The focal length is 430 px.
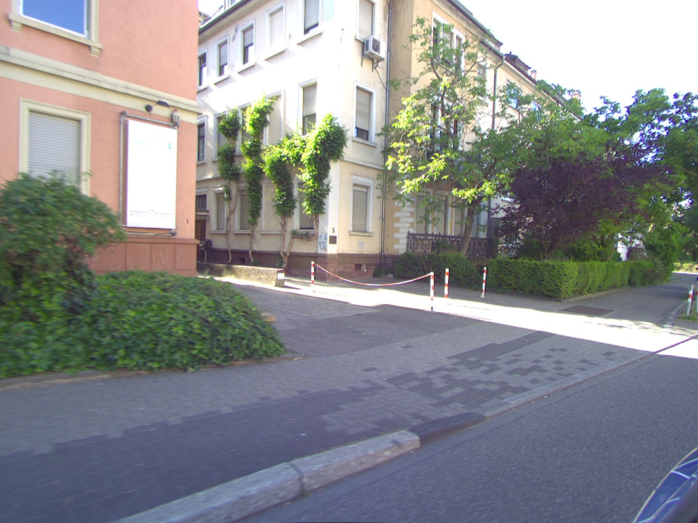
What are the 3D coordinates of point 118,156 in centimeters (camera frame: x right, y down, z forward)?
(-581, -255, 1071)

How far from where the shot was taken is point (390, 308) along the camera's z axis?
10507 millimetres

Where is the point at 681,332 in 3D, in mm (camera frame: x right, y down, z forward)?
(6966, 1430, 9310)

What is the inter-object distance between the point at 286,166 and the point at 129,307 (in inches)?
531

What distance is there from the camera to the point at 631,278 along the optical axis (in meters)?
19.4

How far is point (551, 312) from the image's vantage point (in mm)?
10858

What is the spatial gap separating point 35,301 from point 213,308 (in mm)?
1974

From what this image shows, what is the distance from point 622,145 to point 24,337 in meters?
19.7

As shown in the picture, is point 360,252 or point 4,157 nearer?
point 4,157

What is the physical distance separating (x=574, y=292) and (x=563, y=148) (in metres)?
4.40

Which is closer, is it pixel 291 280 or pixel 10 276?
pixel 10 276

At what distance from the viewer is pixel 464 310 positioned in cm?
1046

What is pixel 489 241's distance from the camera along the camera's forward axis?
2053cm

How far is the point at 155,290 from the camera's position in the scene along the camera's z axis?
5.71 metres

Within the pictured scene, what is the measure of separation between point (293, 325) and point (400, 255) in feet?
32.7

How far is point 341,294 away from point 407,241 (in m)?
6.19

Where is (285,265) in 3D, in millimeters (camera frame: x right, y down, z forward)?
(-2622, 138, 17804)

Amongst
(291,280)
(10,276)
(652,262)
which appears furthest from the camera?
(652,262)

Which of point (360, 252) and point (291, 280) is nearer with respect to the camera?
point (291, 280)

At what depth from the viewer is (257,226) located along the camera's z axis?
19382 millimetres

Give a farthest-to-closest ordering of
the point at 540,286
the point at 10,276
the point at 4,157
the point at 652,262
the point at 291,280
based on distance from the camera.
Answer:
the point at 652,262
the point at 291,280
the point at 540,286
the point at 4,157
the point at 10,276

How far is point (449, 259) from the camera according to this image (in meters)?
15.8

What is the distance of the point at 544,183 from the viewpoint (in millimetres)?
13784
